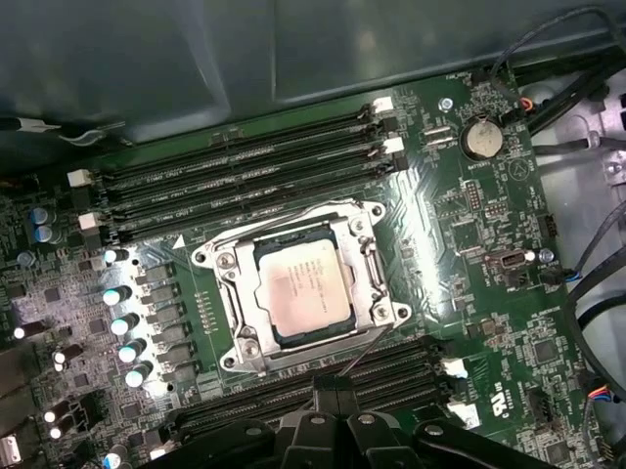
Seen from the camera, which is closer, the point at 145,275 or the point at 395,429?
the point at 395,429

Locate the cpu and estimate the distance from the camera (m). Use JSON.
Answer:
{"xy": [304, 285], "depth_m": 0.194}

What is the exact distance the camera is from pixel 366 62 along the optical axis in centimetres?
17.3

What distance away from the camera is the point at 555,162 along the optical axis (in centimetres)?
23.2

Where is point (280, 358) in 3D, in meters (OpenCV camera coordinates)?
(-0.016, 0.062, 0.199)

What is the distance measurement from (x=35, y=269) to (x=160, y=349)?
73mm

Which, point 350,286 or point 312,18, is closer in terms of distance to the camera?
point 312,18

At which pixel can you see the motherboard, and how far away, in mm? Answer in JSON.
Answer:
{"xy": [489, 323], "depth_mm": 210}

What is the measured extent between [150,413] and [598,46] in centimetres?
32.9

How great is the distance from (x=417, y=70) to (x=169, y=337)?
0.603 ft

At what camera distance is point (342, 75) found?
0.181 m

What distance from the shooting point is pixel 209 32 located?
11.9 cm

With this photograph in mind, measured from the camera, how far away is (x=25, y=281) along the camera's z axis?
0.621 ft

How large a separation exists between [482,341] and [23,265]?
0.240 metres

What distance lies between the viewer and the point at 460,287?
21.0cm

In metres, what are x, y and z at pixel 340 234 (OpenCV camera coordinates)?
(0.015, -0.002, 0.197)

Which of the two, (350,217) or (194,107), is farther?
(350,217)

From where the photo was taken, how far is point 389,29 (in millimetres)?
146

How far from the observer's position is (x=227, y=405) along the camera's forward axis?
7.71 inches
